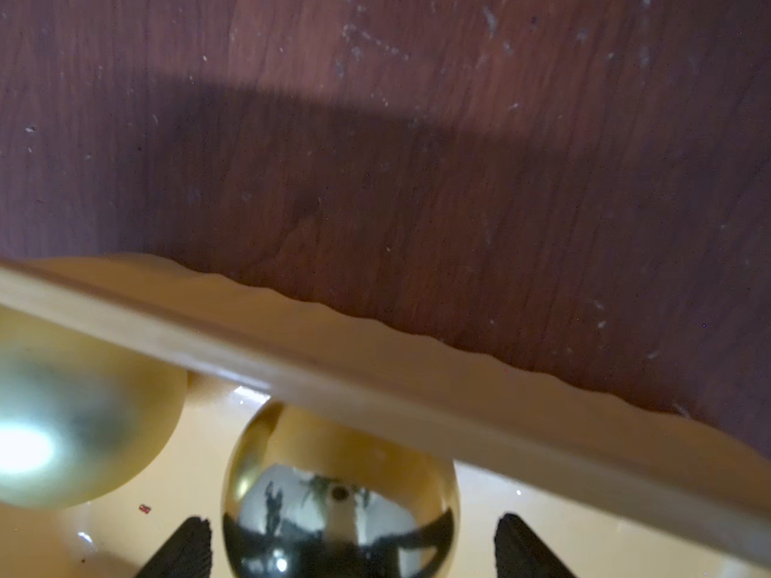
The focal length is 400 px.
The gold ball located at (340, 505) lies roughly 22 mm from the fingertips.
